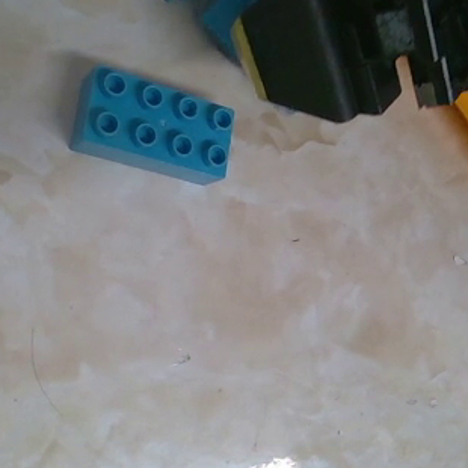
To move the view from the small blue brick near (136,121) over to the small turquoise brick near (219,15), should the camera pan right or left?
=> right
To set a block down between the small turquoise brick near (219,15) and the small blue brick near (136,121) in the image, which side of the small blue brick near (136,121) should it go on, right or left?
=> right
